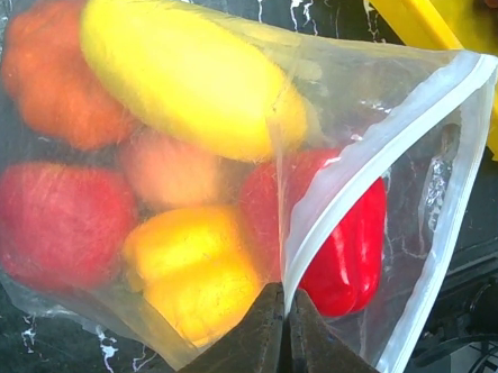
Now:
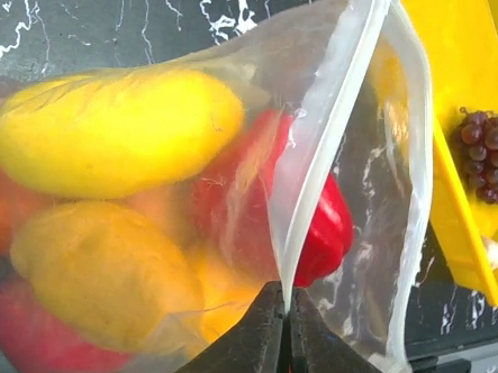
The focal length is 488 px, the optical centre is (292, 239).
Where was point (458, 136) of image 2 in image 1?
[480, 1]
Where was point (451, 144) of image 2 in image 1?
[476, 13]
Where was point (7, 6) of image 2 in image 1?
out of view
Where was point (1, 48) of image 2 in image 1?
out of view
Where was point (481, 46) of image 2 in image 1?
out of view
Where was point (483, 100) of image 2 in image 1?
out of view
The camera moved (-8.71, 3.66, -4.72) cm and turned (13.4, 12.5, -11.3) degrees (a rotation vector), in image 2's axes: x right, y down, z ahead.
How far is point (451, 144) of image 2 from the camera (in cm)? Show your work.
Match in image 1: (476, 13)
Lens distortion: small
With the camera's turn undone = (476, 13) rotated by (-13.4, -12.5, 11.3) degrees = (379, 174)
Disparity in x = 379 - 451 = -72 px
Pixels from centre = 379 - 292 = 87 px
Depth = (focal length * move right - pixels from centre * move ahead) / disparity = (488 * (-8.71) - 87 * (-4.72)) / (-72) = (-4250.48 - (-410.64)) / (-72) = -3839.84 / (-72) = 53.3 cm
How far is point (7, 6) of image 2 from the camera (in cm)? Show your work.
Match in image 1: out of view, so can't triangulate
Estimated depth: about 27.3 cm
